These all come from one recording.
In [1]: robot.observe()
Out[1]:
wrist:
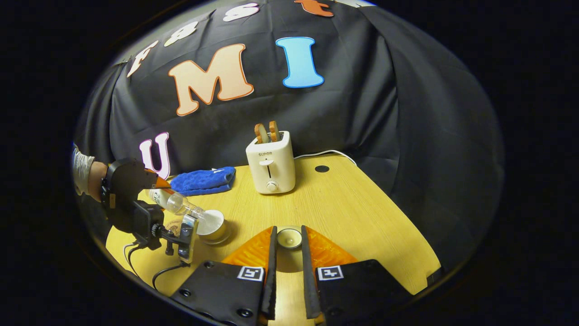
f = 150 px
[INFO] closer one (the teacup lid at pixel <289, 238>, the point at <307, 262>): The point at <307, 262>.
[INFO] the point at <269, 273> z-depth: 6.6 cm.
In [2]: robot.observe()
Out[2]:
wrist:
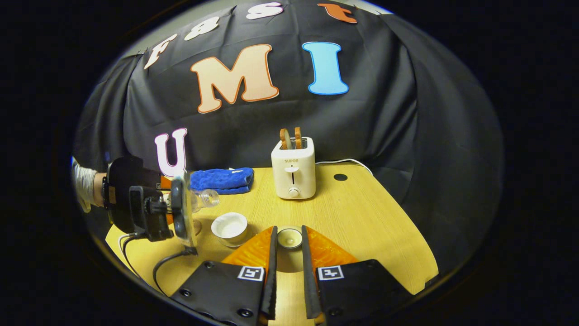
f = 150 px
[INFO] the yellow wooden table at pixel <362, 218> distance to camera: 32.7 cm.
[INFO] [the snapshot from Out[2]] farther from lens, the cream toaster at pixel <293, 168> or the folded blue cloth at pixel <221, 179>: The folded blue cloth.
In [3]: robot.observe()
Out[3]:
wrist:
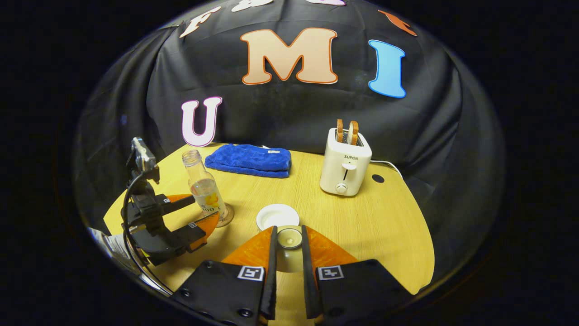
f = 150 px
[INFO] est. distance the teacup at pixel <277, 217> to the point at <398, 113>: 60.4 cm.
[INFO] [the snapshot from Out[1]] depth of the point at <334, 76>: 46.3 cm.
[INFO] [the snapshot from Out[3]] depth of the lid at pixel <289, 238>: 12.6 cm.
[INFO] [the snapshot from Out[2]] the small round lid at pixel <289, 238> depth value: 12.7 cm.
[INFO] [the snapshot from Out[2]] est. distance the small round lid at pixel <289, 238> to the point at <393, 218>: 32.6 cm.
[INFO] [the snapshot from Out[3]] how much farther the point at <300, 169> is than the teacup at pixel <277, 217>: 26.2 cm.
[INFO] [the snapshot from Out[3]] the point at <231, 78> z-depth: 49.8 cm.
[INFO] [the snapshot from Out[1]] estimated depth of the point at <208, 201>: 44.0 cm.
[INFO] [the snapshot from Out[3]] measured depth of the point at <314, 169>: 56.6 cm.
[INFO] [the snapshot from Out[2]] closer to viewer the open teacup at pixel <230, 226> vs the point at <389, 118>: The open teacup at pixel <230, 226>.
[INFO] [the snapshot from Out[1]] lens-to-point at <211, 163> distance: 68.3 cm.
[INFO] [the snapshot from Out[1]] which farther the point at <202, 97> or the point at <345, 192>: The point at <202, 97>.
